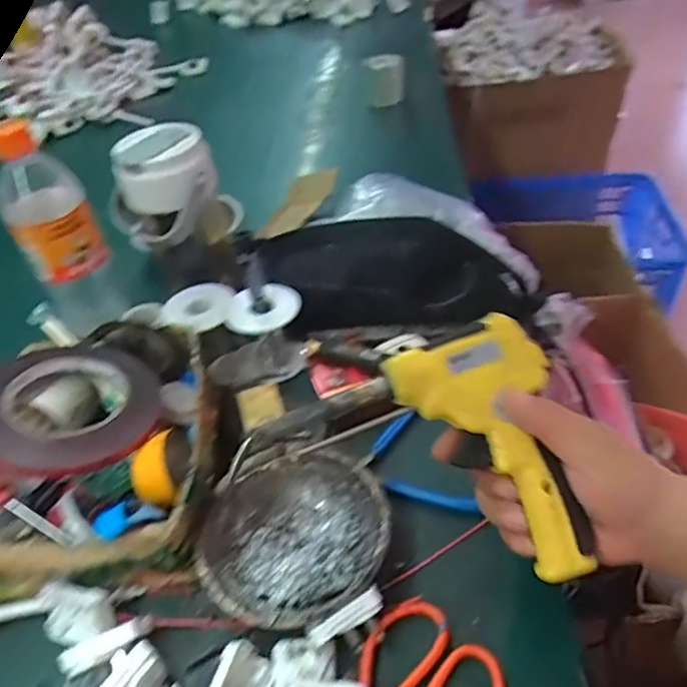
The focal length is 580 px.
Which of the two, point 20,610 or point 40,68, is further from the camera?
point 40,68

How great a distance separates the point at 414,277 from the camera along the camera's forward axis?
0.558 m

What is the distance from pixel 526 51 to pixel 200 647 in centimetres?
159.0

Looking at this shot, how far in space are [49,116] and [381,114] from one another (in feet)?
1.844

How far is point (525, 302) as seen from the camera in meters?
0.541

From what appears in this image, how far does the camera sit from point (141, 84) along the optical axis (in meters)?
1.090

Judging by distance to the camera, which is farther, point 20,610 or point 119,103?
point 119,103

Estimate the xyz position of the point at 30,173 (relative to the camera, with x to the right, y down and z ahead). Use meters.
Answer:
(-0.242, -0.131, 0.452)

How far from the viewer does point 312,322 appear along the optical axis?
0.599 meters

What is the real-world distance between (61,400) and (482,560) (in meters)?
0.333

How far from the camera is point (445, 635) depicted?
1.201 ft

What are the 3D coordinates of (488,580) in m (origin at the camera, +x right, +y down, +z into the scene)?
(0.097, 0.159, 0.393)

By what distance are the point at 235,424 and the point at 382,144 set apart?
73.2 cm

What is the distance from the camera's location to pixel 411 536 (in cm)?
41.7

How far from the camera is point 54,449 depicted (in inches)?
15.73

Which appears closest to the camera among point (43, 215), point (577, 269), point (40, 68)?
point (43, 215)

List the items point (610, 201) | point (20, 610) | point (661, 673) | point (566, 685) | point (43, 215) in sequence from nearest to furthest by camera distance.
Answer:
point (566, 685) → point (20, 610) → point (43, 215) → point (661, 673) → point (610, 201)

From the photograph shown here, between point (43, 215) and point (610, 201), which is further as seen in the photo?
point (610, 201)

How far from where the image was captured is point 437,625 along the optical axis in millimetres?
371

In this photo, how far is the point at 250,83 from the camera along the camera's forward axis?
1120 mm

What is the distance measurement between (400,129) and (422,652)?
2.854 feet

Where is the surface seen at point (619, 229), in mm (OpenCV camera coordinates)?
(767, -316, 1626)

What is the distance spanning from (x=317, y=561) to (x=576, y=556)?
0.167 metres
